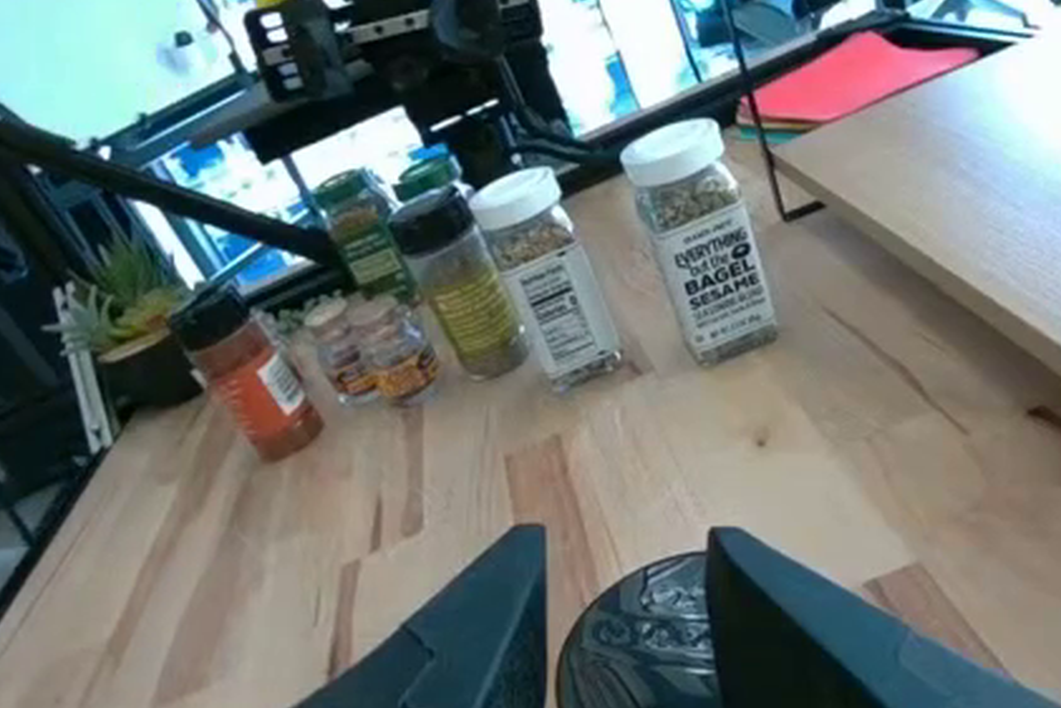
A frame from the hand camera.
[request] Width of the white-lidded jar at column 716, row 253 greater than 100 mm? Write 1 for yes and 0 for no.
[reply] 0
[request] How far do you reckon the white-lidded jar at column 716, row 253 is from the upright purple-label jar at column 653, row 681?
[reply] 282 mm
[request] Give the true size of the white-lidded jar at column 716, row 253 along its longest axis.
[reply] 111 mm
